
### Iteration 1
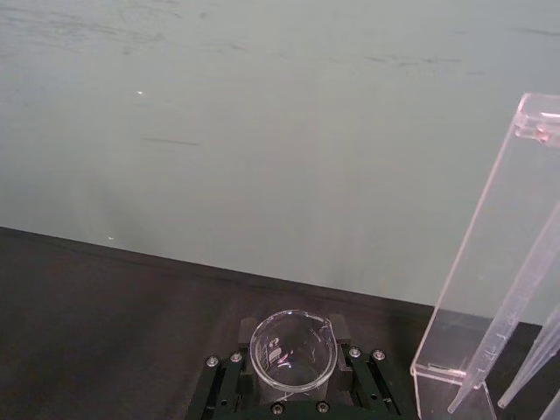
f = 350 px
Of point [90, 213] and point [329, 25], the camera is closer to point [329, 25].
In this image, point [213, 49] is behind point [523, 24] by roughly 0.111 metres.
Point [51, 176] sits 0.774 metres from the camera.
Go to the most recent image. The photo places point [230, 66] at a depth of 0.573 metres.

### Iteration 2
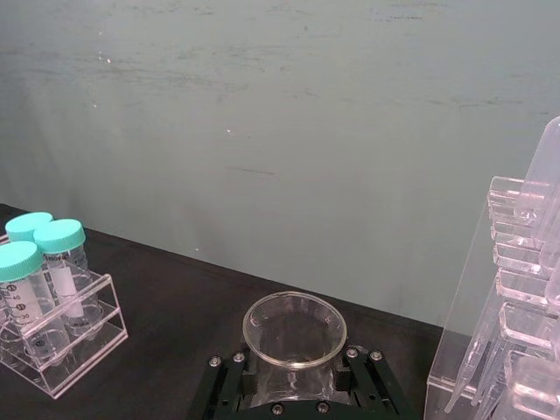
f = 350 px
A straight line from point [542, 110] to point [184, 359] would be 0.589 metres long.

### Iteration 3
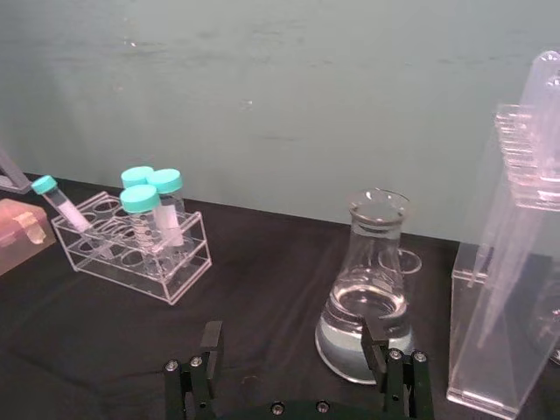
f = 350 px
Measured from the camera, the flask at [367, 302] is 0.250 metres away.
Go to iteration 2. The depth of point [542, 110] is 0.507 metres.

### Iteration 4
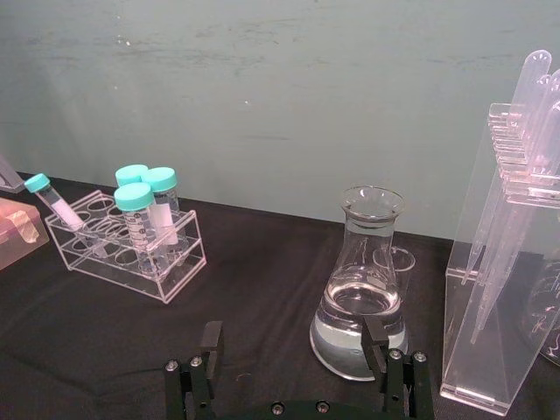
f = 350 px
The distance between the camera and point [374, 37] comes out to 0.656 metres.
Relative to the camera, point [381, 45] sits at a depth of 0.658 metres.
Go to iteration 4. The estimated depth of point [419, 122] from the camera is 0.709 metres.
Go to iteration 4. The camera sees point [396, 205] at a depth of 0.230 metres.
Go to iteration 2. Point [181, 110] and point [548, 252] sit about 0.771 metres from each other.
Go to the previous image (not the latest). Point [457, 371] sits 0.253 metres from the camera.
